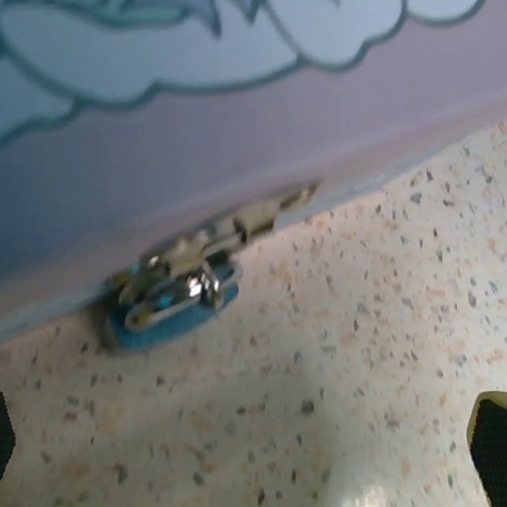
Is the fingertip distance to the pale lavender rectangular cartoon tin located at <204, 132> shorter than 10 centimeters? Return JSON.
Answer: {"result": true}
